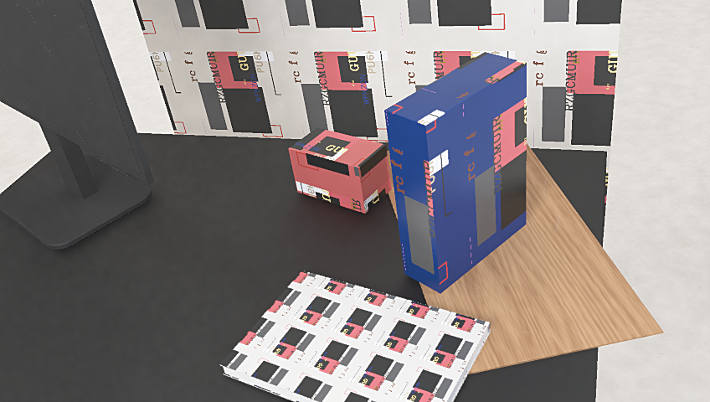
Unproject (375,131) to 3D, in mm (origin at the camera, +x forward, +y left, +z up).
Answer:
(1492, -43, 145)

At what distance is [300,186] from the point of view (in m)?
1.04

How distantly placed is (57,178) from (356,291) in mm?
601

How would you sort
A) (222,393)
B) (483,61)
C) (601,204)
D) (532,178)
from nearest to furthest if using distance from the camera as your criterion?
(222,393) → (483,61) → (601,204) → (532,178)

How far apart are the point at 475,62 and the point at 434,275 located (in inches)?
9.68

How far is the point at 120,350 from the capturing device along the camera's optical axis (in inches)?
32.66

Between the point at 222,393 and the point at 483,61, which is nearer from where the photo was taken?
the point at 222,393

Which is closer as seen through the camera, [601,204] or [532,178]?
[601,204]

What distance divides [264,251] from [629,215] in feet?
5.84

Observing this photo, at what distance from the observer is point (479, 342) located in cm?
75.2

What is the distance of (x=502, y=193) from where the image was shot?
2.790ft

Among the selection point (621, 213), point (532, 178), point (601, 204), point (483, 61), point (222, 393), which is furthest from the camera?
point (621, 213)

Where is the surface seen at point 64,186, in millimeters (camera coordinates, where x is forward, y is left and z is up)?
(1140, 461, 23)

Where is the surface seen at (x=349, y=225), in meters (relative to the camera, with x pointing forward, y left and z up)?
(0.969, 0.007, -0.033)

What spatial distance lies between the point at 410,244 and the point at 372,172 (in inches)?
6.78

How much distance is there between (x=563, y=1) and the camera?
48.28 inches

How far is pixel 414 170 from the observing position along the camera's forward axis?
0.76 metres

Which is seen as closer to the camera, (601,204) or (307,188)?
(601,204)

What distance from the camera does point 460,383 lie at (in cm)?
72.0

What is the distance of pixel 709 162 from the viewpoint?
101.75 inches

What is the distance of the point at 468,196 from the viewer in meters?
0.80

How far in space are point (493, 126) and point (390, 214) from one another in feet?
0.78

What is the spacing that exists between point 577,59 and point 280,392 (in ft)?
2.77
